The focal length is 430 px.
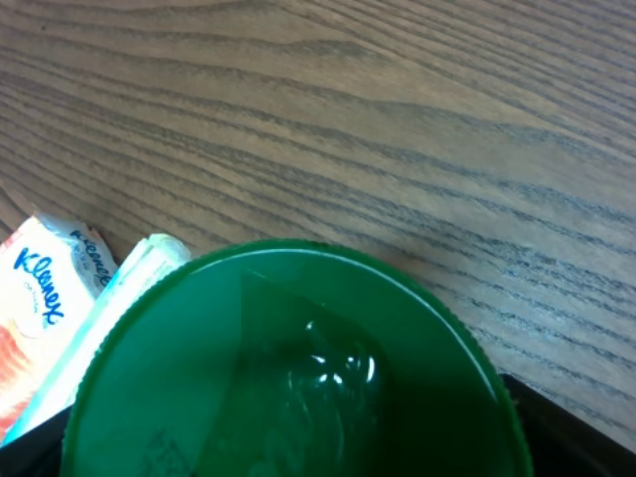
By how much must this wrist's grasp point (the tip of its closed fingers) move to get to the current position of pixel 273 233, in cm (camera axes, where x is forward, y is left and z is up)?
(5.7, 1.6, 3.6)

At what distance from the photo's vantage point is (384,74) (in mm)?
156

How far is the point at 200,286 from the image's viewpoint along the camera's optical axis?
2.45 inches

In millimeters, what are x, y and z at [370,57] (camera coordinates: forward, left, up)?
(158, -19, 67)

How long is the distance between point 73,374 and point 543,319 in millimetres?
130

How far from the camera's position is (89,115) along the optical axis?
7.09 inches

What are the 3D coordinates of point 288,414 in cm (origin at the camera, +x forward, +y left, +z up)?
(6.1, 0.4, -2.5)

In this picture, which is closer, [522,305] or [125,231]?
[522,305]

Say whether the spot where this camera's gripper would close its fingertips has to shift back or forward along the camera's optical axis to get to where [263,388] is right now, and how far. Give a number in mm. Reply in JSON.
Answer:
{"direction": "back", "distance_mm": 34}

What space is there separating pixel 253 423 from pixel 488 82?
0.446 feet

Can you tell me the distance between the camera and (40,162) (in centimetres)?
18.1

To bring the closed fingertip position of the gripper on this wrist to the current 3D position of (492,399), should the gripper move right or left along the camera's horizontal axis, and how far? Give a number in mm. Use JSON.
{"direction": "right", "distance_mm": 22}

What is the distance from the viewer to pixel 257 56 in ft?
0.554

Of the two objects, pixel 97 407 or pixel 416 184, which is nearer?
pixel 97 407

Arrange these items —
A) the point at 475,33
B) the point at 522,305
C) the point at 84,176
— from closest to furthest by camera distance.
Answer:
the point at 522,305 → the point at 475,33 → the point at 84,176

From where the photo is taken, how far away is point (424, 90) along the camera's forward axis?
151 millimetres

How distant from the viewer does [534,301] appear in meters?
0.130

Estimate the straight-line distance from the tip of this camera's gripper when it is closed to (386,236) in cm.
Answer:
6.4

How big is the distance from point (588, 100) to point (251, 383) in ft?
0.465

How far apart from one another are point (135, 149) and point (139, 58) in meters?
0.041

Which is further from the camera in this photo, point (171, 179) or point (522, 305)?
point (171, 179)

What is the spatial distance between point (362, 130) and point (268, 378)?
4.39 inches

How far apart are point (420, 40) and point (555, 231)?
0.082 meters

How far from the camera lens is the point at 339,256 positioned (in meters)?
0.061

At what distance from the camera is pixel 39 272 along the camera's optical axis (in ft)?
0.454

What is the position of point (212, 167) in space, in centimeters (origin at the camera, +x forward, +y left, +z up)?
(16.3, 4.0, 2.7)

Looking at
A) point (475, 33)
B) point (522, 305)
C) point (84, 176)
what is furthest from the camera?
point (84, 176)
